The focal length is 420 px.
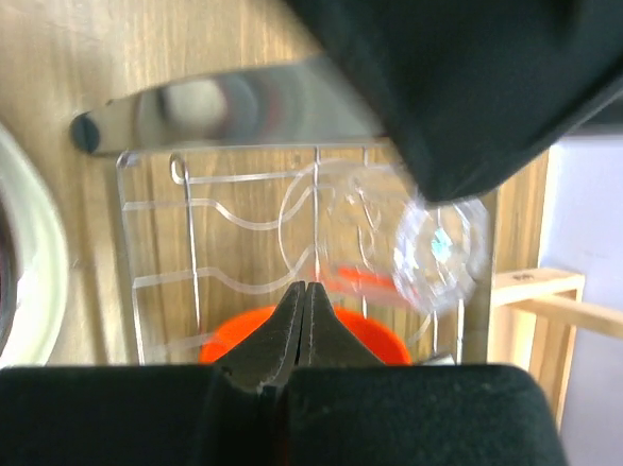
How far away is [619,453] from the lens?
0.504 meters

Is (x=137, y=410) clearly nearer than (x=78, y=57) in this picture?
Yes

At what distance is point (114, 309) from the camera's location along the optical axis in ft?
0.809

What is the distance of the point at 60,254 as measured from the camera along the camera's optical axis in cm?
20.9

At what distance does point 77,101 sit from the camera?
0.729 feet

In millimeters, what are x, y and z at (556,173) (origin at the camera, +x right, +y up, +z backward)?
(325, 79, -540)

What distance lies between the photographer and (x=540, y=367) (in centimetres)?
55.6

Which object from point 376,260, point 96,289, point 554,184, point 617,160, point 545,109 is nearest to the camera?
point 545,109

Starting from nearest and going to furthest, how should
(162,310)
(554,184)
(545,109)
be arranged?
(545,109) < (162,310) < (554,184)

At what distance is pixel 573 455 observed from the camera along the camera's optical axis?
547mm

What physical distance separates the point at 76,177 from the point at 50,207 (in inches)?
1.14

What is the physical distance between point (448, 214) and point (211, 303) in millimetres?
166

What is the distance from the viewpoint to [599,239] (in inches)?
20.01

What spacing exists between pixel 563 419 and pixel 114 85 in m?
0.652

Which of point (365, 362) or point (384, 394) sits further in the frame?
point (365, 362)

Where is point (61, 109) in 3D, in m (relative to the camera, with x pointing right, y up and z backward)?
(-0.130, 0.064, -0.219)

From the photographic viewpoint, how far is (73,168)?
22.5cm

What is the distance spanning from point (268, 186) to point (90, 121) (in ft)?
0.387

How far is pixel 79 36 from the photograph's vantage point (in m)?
0.219

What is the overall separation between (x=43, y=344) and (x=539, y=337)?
1.873 ft

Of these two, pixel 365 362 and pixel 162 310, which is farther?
pixel 162 310

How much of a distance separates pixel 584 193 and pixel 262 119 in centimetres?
54.4

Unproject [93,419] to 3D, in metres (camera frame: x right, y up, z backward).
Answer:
(-0.017, -0.014, -0.032)
